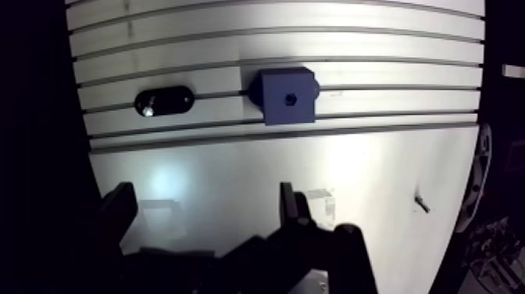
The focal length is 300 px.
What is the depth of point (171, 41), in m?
0.447
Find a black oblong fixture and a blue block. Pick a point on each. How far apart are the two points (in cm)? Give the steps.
Black oblong fixture: at (165, 101), depth: about 46.7 cm
Blue block: at (283, 92), depth: about 41.6 cm
Difference in the image plane: about 18.7 cm
Depth difference = 46.7 - 41.6 = 5.1 cm
Total distance = sqrt(difference in the image plane^2 + depth difference^2) = sqrt(18.7^2 + 5.1^2) = 19.4 cm
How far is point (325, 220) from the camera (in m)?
0.577
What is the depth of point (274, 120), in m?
0.432
